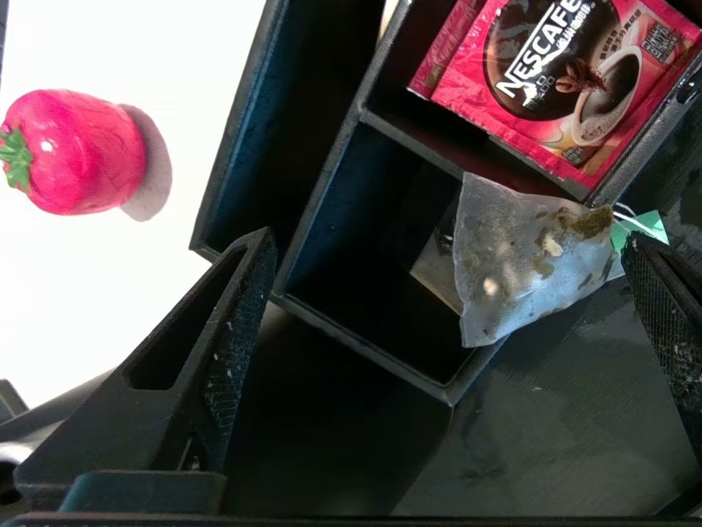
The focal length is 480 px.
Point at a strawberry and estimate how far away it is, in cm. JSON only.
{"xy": [70, 151], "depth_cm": 26.1}
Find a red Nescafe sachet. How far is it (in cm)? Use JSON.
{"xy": [564, 80], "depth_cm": 15.9}
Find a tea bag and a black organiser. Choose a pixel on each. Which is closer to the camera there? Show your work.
Tea bag: at (528, 270), depth ≈ 12.5 cm
Black organiser: at (352, 220), depth ≈ 19.3 cm
Depths: 12.5 < 19.3
Closer to the camera: tea bag
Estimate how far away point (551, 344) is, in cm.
23.0
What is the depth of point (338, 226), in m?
0.186
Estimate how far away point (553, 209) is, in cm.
12.3
